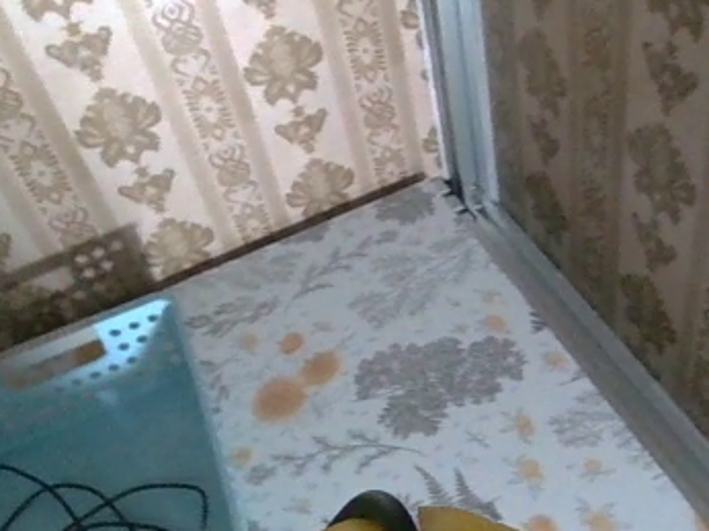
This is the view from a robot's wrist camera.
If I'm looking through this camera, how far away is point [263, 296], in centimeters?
70.3
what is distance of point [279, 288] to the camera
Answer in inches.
27.9
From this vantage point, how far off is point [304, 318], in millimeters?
677
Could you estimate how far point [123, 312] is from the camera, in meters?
0.604
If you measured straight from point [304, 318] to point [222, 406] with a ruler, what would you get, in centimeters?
10.0
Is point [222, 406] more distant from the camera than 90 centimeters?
Nope
